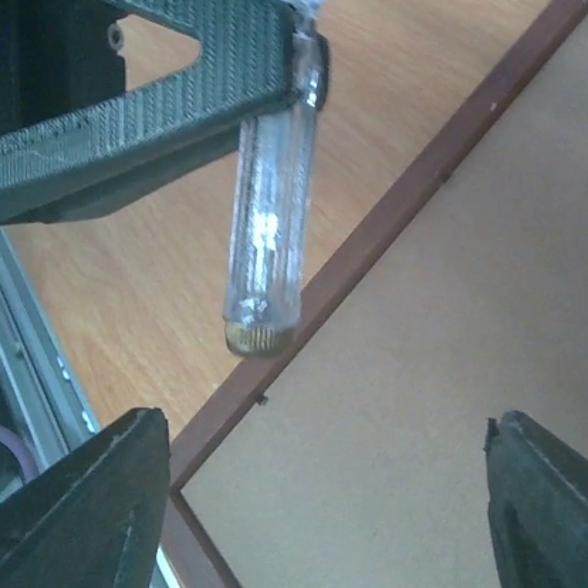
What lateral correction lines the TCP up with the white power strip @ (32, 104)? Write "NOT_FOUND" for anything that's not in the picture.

NOT_FOUND

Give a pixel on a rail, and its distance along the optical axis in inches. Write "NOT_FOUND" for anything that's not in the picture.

(401, 199), 10.9 inches

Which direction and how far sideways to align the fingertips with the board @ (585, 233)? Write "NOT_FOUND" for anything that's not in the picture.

Right by 4.2 inches

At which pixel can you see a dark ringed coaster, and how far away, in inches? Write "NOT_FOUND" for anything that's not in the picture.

NOT_FOUND

